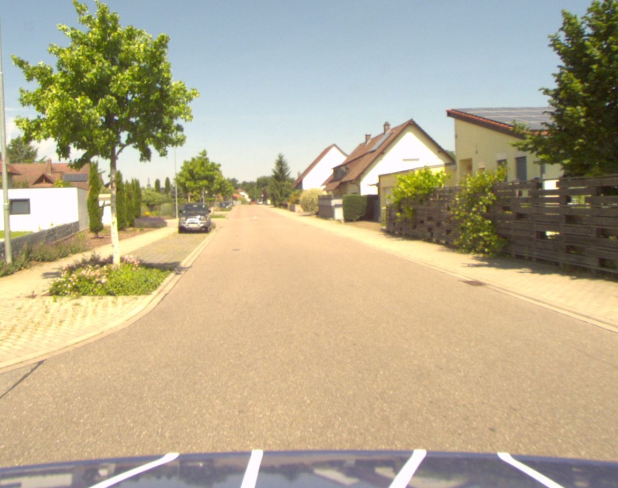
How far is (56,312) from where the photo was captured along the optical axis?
736 centimetres

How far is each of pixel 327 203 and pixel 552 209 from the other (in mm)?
28395

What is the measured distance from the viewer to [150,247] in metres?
17.8

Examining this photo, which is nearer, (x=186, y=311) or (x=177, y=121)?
(x=186, y=311)

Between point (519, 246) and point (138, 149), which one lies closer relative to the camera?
point (138, 149)

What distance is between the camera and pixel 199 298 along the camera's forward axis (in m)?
8.69

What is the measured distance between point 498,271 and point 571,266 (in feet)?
4.78

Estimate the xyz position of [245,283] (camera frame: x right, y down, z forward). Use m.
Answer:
(-1.42, 0.81, 10.10)

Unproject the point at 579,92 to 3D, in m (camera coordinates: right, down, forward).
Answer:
(4.64, -2.67, 8.82)

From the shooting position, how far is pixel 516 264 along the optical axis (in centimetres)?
1214

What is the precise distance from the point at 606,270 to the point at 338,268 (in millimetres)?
5317

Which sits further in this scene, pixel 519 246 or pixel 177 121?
pixel 519 246

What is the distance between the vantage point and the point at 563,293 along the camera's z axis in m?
8.76

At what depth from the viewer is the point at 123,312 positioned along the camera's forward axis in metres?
7.59

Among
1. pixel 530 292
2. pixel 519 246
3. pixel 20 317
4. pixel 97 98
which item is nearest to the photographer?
pixel 20 317

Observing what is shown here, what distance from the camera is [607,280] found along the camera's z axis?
30.3 ft

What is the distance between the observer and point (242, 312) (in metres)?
7.63

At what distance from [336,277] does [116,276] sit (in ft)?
15.0

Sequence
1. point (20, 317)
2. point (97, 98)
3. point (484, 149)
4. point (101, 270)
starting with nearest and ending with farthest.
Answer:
point (20, 317)
point (97, 98)
point (101, 270)
point (484, 149)

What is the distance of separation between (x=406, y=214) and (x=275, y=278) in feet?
30.3

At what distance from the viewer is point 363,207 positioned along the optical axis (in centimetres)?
3233

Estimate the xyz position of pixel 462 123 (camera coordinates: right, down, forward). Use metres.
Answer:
(7.08, -5.80, 23.55)

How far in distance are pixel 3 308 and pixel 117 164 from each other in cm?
346
